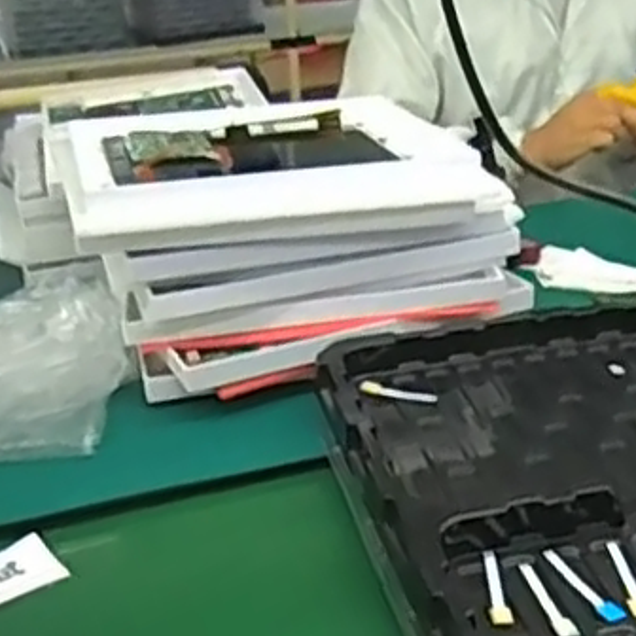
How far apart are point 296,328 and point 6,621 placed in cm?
31.6

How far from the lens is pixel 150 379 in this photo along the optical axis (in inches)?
32.14

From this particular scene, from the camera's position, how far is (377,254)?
829mm

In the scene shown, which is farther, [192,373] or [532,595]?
[192,373]

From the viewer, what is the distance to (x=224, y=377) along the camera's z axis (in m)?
0.809

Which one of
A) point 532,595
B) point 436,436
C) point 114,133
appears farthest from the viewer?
point 114,133

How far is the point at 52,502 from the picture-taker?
715mm

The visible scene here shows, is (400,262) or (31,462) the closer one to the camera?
(31,462)

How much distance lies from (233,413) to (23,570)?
0.624 feet

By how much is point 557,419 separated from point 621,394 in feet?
0.179

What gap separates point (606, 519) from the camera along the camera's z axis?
1.997 feet

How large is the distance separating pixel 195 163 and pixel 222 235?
0.277 ft

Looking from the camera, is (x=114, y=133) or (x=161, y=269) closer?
(x=161, y=269)

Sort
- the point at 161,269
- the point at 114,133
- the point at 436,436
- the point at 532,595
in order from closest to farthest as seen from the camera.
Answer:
the point at 532,595 < the point at 436,436 < the point at 161,269 < the point at 114,133

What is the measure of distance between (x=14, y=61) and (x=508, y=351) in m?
2.037

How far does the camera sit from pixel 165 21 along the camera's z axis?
2746mm

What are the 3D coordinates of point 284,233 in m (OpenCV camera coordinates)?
(-0.025, -0.064, 0.813)

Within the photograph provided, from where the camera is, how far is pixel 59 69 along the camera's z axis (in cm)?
254.6

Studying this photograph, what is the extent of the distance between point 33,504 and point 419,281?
33.3 cm

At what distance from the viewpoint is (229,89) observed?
1263 mm

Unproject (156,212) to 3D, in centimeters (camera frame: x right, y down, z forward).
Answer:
(-11.7, -7.6, 77.9)

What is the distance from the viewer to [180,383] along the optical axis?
0.801m

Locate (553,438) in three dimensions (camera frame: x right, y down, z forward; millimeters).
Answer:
(153, 78, 697)
